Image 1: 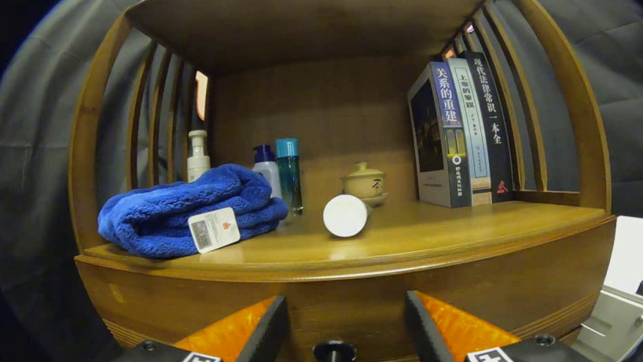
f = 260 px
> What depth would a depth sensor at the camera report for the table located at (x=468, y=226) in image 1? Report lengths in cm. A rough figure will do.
About 21 centimetres
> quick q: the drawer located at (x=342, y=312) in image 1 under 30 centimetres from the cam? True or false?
True
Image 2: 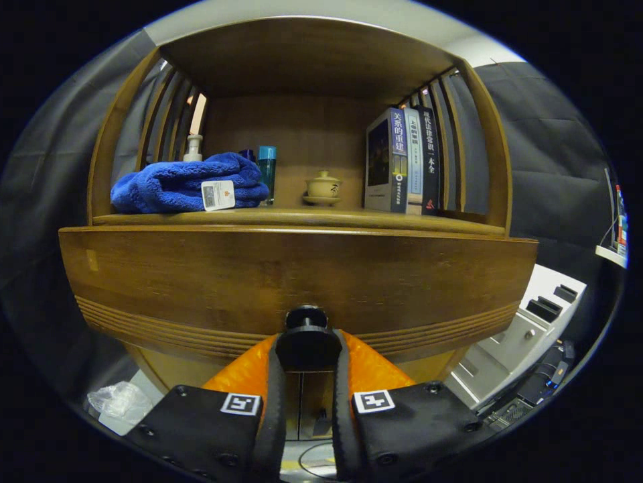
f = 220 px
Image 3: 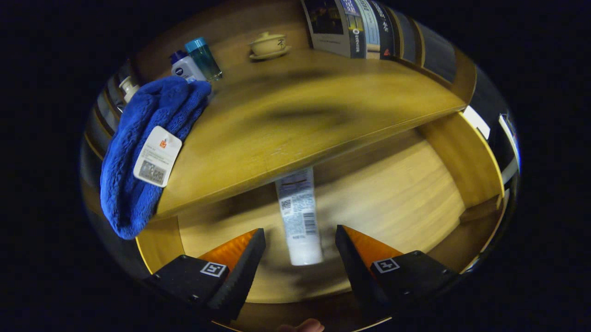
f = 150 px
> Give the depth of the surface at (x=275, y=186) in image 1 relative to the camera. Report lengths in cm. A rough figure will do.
About 43 centimetres
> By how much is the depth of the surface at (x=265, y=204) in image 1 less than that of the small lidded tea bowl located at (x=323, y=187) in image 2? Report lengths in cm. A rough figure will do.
18 centimetres
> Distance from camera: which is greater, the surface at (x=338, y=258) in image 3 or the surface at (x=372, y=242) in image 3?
The surface at (x=338, y=258) in image 3
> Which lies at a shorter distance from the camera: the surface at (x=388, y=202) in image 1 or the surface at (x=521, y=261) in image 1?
The surface at (x=521, y=261) in image 1
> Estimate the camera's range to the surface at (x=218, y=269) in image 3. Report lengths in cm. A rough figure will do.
About 6 centimetres
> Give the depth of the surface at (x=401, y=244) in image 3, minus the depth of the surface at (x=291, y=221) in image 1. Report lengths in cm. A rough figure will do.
-23 centimetres
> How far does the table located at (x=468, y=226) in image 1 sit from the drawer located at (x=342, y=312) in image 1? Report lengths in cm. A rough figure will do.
About 15 centimetres
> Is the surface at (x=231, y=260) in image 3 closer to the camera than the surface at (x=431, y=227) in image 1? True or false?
True
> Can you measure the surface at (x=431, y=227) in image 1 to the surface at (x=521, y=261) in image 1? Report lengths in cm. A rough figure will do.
About 10 centimetres
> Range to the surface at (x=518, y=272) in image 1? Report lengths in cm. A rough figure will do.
About 14 centimetres
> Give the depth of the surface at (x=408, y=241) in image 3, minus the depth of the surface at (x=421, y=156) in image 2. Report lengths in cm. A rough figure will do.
-24 centimetres
